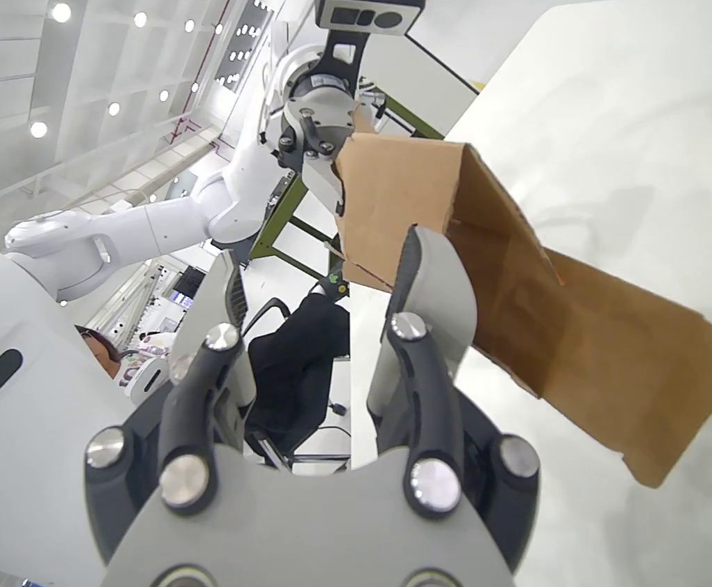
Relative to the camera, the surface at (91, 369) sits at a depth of 39.1 cm.
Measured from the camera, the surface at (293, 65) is 27.7 cm away.
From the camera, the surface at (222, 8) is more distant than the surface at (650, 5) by 507.9 cm.
